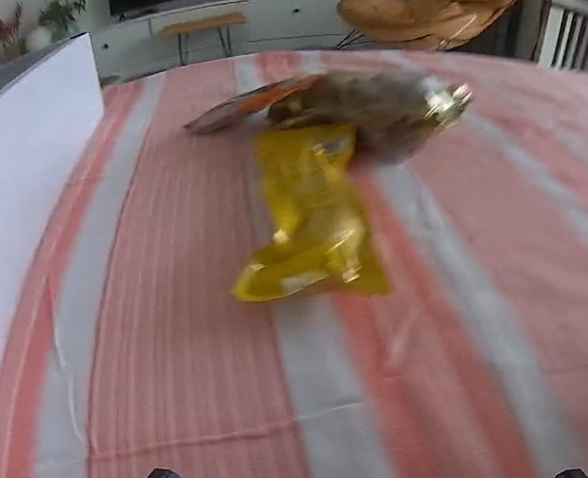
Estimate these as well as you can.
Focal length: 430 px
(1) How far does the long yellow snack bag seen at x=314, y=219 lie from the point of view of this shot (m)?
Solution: I'd estimate 0.200 m.
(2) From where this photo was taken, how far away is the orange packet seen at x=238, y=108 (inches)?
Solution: Somewhere near 12.4 in.
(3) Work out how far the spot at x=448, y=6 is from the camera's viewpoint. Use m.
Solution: I'd say 1.501 m.
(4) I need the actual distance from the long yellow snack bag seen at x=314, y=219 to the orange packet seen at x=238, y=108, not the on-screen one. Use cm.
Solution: Just about 15.5 cm.
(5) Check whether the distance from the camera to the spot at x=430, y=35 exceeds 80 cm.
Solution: Yes.
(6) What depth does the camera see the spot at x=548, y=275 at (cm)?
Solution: That's 19.4 cm.
